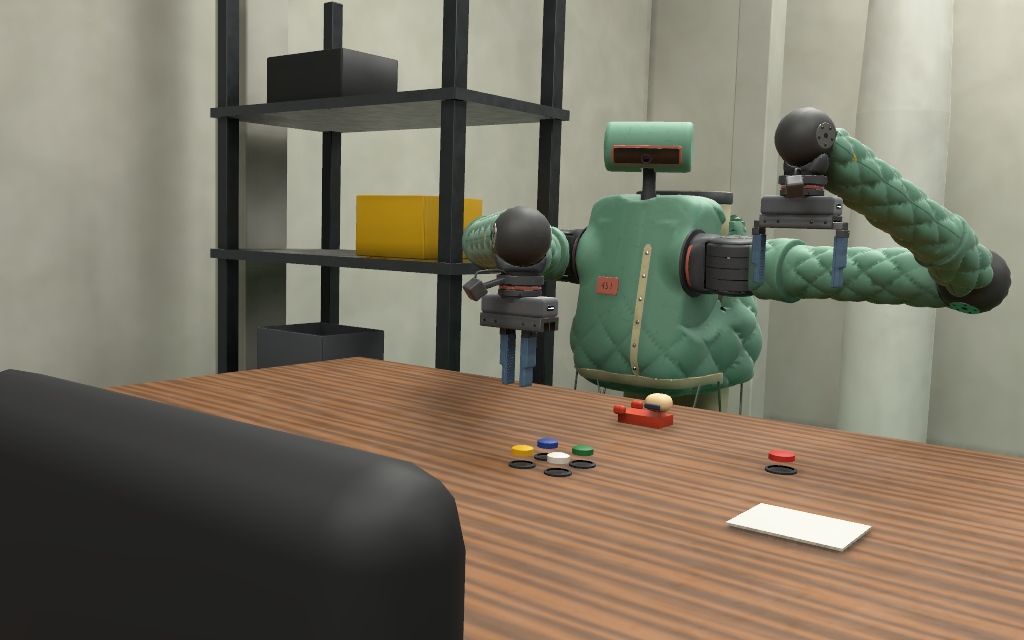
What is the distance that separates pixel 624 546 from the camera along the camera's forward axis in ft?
3.221

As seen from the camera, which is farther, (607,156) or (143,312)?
(143,312)

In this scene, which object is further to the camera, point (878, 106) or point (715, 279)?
point (878, 106)

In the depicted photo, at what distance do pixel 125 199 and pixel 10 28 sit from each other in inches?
26.61

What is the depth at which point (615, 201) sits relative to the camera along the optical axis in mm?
2243

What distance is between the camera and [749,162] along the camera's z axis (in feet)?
15.515

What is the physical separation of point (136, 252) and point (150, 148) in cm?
39.5

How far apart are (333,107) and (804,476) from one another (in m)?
1.848

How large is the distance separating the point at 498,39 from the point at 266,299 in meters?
2.449

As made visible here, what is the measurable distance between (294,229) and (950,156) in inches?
144.10

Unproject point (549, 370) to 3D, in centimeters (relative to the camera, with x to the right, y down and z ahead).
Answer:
(11.4, 15.4, 286.6)

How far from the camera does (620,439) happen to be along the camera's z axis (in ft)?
4.873

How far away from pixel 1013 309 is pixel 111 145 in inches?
180.46

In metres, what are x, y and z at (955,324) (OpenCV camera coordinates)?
(2.516, 0.026, 5.341)

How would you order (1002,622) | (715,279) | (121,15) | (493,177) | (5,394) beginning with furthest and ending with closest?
(493,177), (121,15), (715,279), (1002,622), (5,394)

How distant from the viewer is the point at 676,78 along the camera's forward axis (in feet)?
20.676

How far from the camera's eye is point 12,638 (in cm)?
63.0

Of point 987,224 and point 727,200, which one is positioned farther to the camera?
point 987,224

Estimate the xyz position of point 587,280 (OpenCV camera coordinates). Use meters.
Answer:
(0.182, -0.095, 2.273)

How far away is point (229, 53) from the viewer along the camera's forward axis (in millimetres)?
2989

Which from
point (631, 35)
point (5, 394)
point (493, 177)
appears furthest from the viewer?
point (631, 35)

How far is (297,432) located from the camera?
146.5 cm

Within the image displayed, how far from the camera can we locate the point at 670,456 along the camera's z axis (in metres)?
1.383
